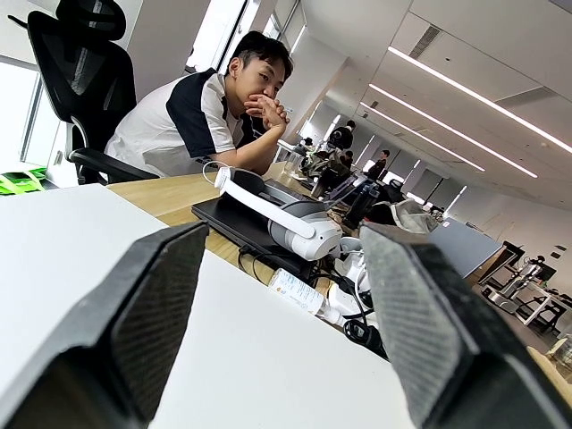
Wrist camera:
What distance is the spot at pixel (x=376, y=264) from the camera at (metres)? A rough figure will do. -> The camera is 0.08 m from the spot at pixel (x=376, y=264).
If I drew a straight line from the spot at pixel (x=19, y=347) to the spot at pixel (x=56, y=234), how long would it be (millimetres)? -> Somewhere around 152 mm.
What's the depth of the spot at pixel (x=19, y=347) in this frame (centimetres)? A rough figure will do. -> It's roughly 19 cm from the lens.
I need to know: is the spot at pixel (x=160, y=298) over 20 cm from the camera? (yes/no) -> no
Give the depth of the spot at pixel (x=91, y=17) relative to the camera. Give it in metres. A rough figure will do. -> Approximately 0.95 m.
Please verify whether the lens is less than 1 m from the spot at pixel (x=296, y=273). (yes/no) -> yes
